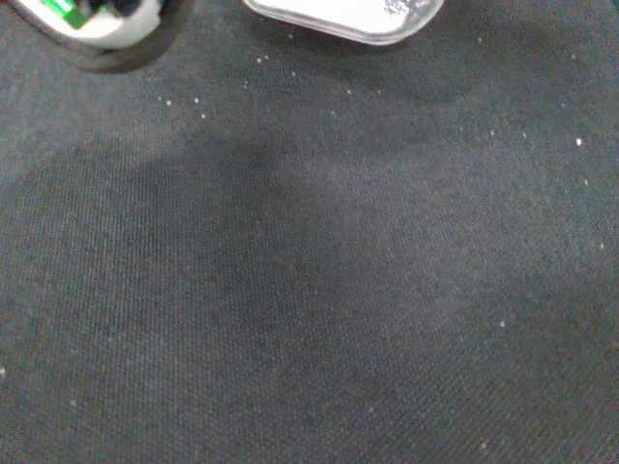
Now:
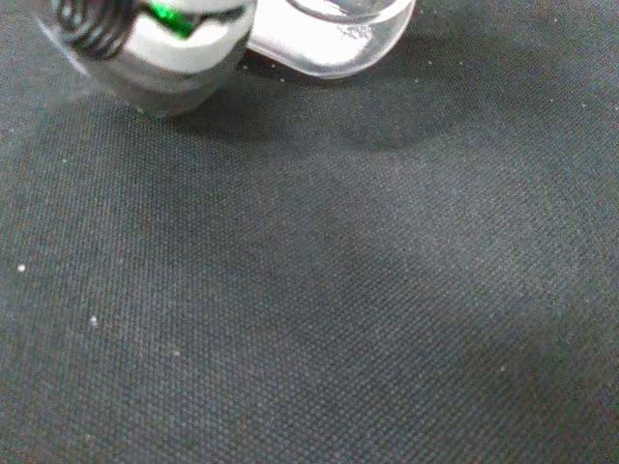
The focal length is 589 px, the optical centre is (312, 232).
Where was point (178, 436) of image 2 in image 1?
out of view
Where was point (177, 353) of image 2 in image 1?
[76, 403]
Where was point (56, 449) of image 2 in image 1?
out of view
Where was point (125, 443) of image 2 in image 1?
out of view
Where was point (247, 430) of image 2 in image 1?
out of view
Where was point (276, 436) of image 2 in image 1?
out of view
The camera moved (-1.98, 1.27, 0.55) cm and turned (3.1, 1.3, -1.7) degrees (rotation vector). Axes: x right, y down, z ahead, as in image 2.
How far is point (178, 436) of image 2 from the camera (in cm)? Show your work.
Match in image 1: out of view, so can't triangulate
Depth ≈ 7.5 cm
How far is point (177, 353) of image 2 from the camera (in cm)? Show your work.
Match in image 1: (76, 403)
Lens distortion: small
Without the rotation = (76, 403) rotated by (-3.1, -1.3, 1.7) degrees = (51, 432)
Parallax in x = 51 - 177 = -126 px
Pixels from centre = 51 - 312 = -261 px
Depth = (focal length × move right - pixels from centre × move ahead) / parallax = (589 × (-1.98) - (-261) × 0.55) / (-126) = (-1166.22 - (-143.55)) / (-126) = -1022.67 / (-126) = 8.1 cm
